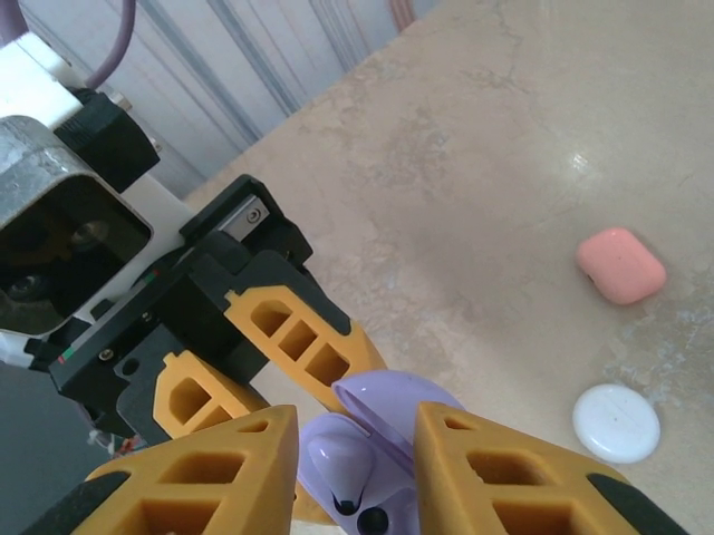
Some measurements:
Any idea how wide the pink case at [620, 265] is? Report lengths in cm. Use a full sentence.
To grasp the pink case at [620, 265], the gripper must open about 6.0 centimetres.
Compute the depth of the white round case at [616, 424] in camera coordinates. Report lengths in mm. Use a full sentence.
The camera is separated from the white round case at [616, 424] by 282 millimetres.
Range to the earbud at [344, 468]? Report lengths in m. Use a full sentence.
The earbud at [344, 468] appears at a camera distance of 0.106 metres.
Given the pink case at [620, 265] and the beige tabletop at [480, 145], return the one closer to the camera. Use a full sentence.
For the pink case at [620, 265] versus the beige tabletop at [480, 145], closer to the camera is the pink case.
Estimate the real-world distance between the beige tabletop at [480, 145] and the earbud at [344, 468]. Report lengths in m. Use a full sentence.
Measured point to point, the beige tabletop at [480, 145] and the earbud at [344, 468] are 0.423 metres apart.
